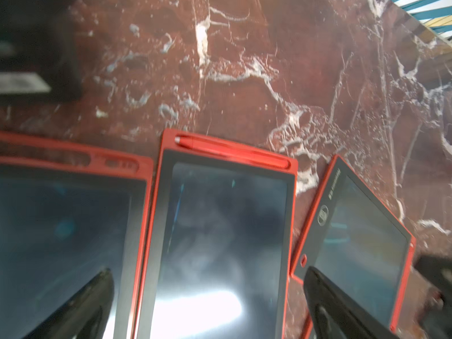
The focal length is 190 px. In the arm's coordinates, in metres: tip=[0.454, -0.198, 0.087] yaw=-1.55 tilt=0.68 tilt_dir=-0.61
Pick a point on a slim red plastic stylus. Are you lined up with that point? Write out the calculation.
Slim red plastic stylus: at (231, 152)
Spot straight below the gripper: (174, 240)
Offset right in the image ≈ 0.051 m
Offset up in the image ≈ 0.067 m
Image right, in the arm's axes = (cos(yaw), sin(yaw)) = (cos(-1.55), sin(-1.55)) = (0.021, -1.000)
Image up, in the arm's axes = (-sin(yaw), cos(yaw)) = (1.000, 0.021)
Move = offset right × image right + offset up × image up = 0.051 × (0.021, -1.000) + 0.067 × (1.000, 0.021) = (0.068, -0.050) m
Goal = tip + move = (0.454, -0.198) + (0.068, -0.050) = (0.522, -0.248) m
Length of the move = √(0.068² + (-0.050)²) = 0.084 m
Lined up (within 0.02 m)? 0.084 ≥ 0.02, so no
